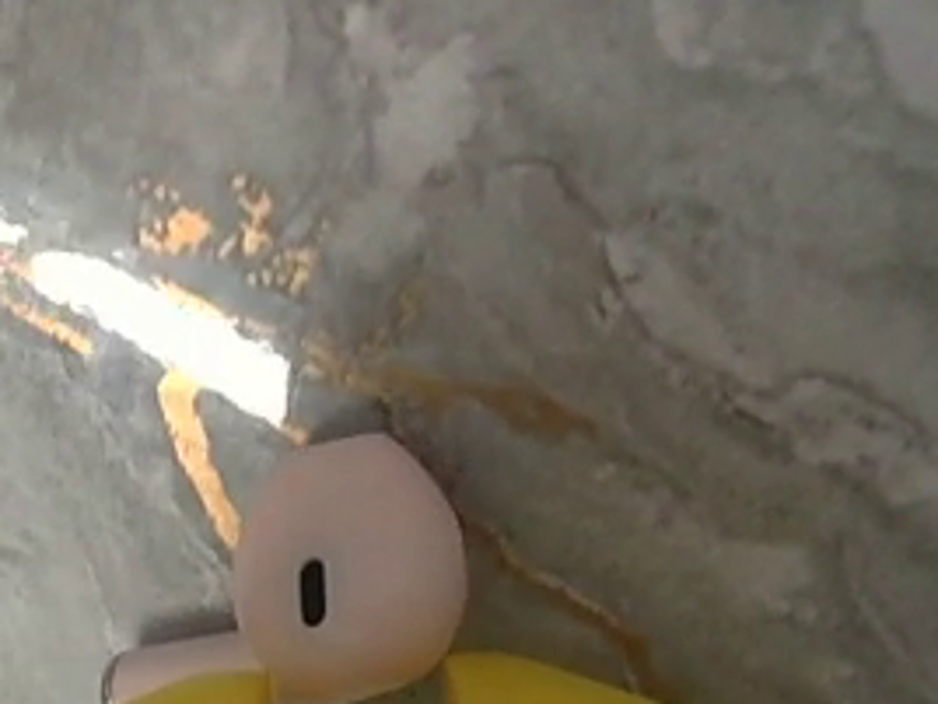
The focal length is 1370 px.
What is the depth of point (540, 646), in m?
0.093
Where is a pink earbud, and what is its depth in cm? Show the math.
Location: (348, 555)
Opposite edges: (236, 560), (384, 688)
Size in pixels = sqrt((384 - 236)^2 + (688 - 560)^2) = 196 px
Real size: about 1.3 cm
Distance = focal length * real size / size in pixels = 1370 * 1.3 / 196 = 9.1 cm
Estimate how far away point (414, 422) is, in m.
0.092
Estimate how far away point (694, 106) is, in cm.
8.0
